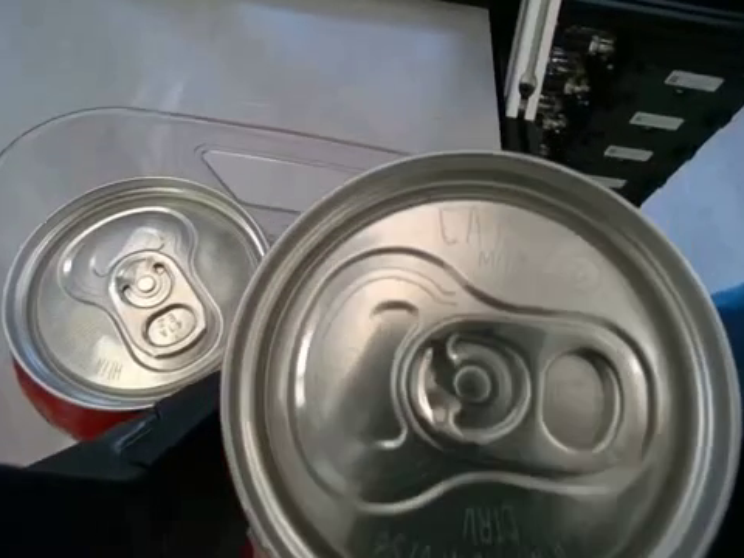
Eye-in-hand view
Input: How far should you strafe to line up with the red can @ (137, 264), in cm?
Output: Left 5.3 cm
